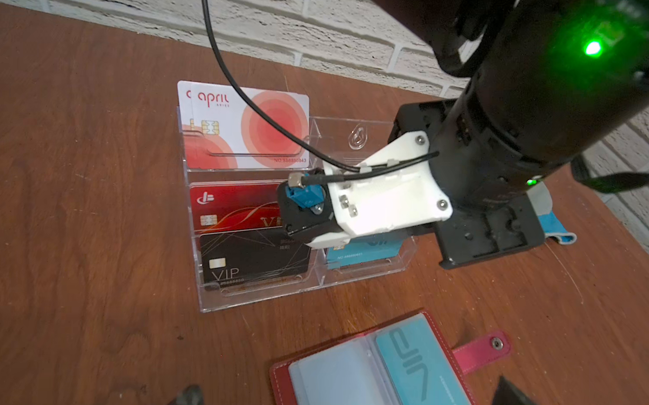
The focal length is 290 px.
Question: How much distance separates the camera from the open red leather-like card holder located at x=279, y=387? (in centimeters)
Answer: 20.2

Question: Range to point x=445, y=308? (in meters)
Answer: 0.284

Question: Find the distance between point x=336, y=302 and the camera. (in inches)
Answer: 10.3

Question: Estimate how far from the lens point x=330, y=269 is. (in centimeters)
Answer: 27.9

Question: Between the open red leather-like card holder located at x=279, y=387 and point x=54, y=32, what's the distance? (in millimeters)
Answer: 472

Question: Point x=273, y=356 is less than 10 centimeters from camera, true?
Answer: no

